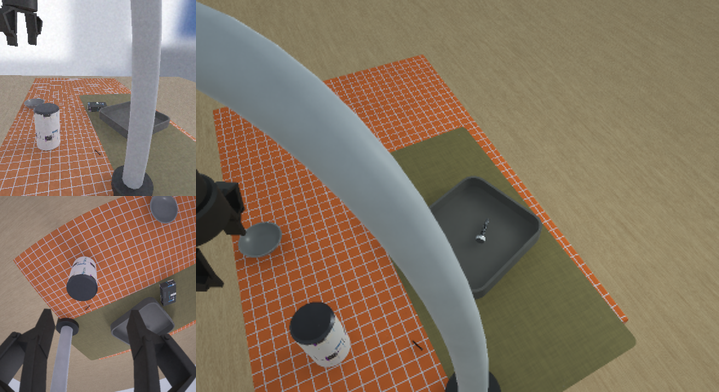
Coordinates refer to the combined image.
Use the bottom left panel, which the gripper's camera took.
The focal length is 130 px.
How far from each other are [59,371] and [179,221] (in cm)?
54.6

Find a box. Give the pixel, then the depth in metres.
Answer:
[168, 292], 0.409 metres

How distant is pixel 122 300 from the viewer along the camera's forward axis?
44.9 cm

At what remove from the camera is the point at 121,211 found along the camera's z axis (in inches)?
11.52

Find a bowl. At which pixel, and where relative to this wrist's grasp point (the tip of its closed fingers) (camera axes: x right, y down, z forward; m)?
(164,208), offset (0.187, -0.248, 0.169)

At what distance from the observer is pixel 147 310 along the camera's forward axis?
1.569 ft

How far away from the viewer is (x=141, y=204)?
28.0cm

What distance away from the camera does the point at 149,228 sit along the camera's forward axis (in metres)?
0.318

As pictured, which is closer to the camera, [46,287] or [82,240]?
[82,240]

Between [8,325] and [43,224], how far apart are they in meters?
1.679

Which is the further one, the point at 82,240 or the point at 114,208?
the point at 82,240

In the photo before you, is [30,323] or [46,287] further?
[30,323]

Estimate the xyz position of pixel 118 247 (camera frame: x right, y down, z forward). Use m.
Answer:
(0.056, -0.125, 0.348)

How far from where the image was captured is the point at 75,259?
1.187 ft

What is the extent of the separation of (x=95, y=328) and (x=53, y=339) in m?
1.726

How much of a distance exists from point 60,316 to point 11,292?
1.373m

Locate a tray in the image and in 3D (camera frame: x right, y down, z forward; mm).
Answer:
[149, 317], at (202, 91, 497)

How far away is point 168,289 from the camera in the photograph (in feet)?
1.315

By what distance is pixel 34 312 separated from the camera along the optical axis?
1653 mm

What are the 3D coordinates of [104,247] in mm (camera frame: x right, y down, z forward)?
(18, -124, 347)

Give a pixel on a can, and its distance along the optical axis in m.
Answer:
(82, 280), 0.262 m
